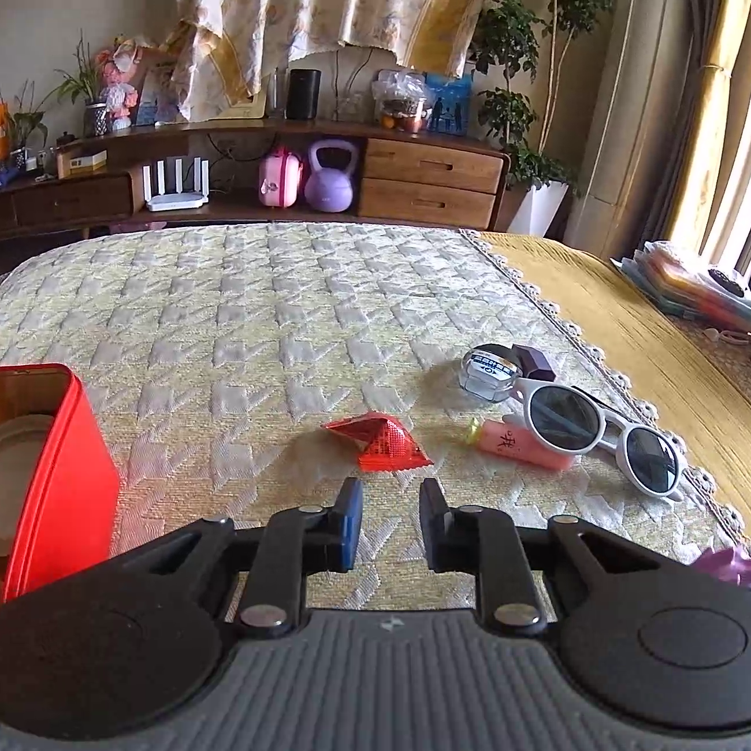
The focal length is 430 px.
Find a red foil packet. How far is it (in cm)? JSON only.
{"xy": [390, 449], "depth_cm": 19.7}
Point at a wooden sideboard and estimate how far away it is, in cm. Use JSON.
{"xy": [425, 178], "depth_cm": 140.1}
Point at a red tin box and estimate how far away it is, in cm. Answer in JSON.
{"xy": [69, 509], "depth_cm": 11.7}
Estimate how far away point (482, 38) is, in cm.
118.7
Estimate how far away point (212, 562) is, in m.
0.07
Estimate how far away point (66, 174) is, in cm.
112.8
